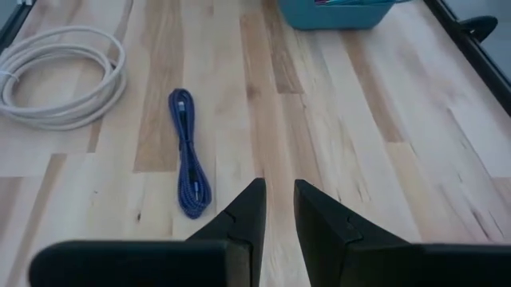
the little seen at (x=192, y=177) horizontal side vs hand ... left
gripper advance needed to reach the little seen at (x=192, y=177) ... 15 centimetres
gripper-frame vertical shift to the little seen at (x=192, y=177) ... down 7 centimetres
